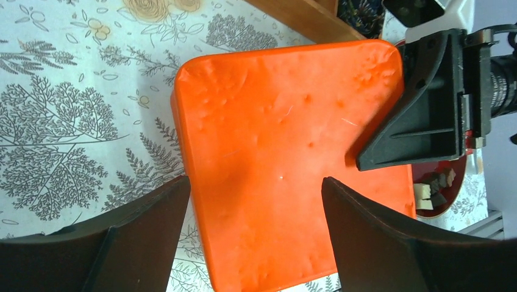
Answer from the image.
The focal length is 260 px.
Project the fingertip-to-orange box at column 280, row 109 vector onto the approach axis: how long is it, in inches? Reply in plain English. Approximately 2.4in.
distance left right from fingers to the orange box, in inches? Reply in plain English. That's 0.7in to the right.
